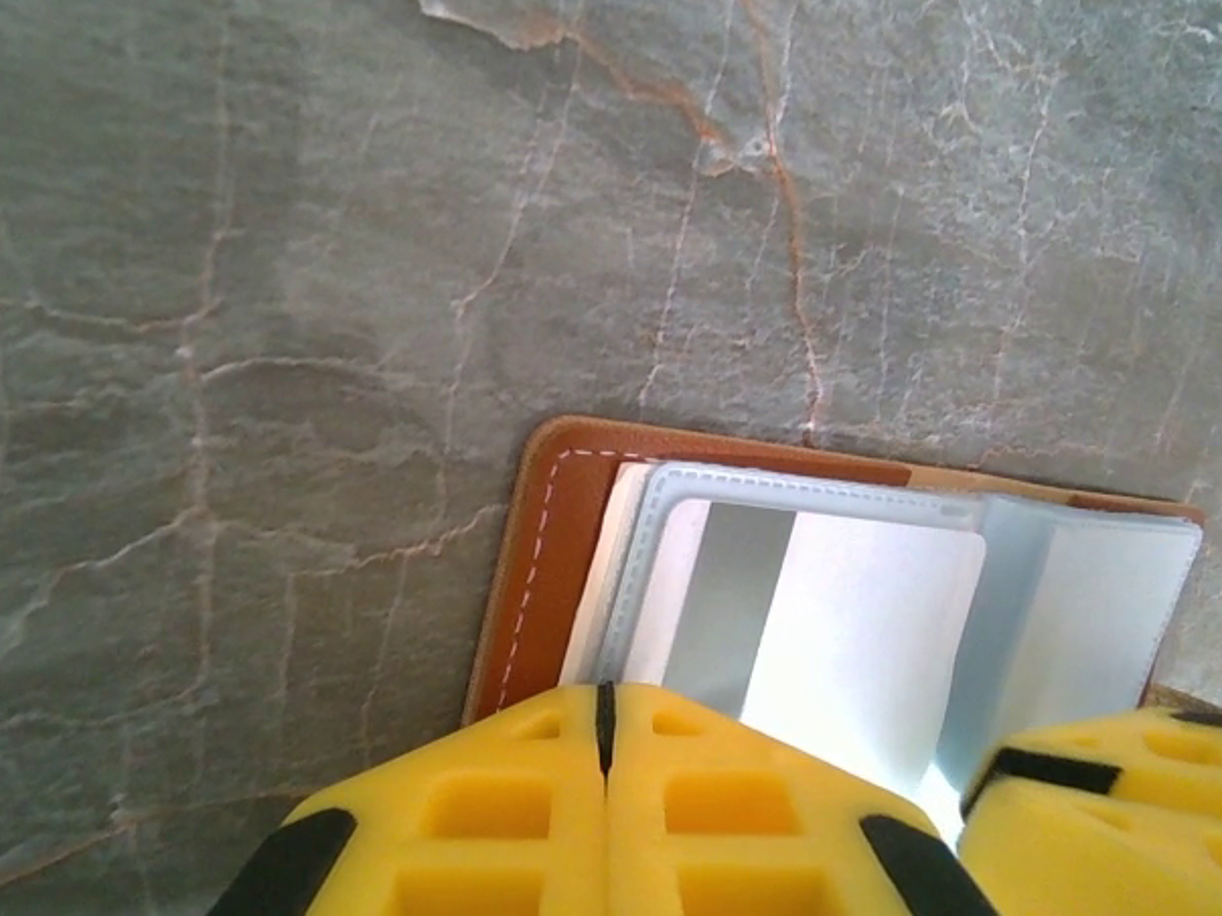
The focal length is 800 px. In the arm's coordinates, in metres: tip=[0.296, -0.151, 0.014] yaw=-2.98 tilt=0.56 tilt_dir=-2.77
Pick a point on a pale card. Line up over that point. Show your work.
Pale card: pixel (848, 633)
Going straight down, the gripper lands at: (580, 700)
Error right in the image ~ 0.038 m
Error up in the image ~ 0.000 m
Image right, in the arm's axes = (cos(yaw), sin(yaw)) = (cos(-2.98), sin(-2.98)) = (-0.987, -0.161)
Image up, in the arm's axes = (-sin(yaw), cos(yaw)) = (0.161, -0.987)
Move = error right * image right + error up * image up = 0.038 * (-0.987, -0.161) + 0.000 * (0.161, -0.987) = (-0.038, -0.006) m
Target = tip + move = (0.296, -0.151) + (-0.038, -0.006) = (0.258, -0.157) m
Distance to move = sqrt((-0.038)**2 + (-0.006)**2) = 0.038 m
Lined up to begin with (within 0.02 m)? 0.038 >= 0.02, so no
